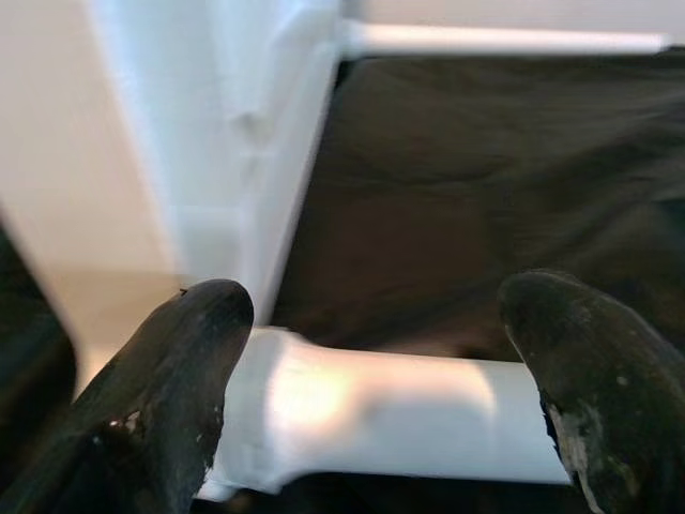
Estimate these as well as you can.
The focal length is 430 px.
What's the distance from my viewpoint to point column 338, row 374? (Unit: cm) 12.5
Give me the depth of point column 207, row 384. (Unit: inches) 2.9
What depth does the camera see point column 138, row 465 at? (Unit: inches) 2.3
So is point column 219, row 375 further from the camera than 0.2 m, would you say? no
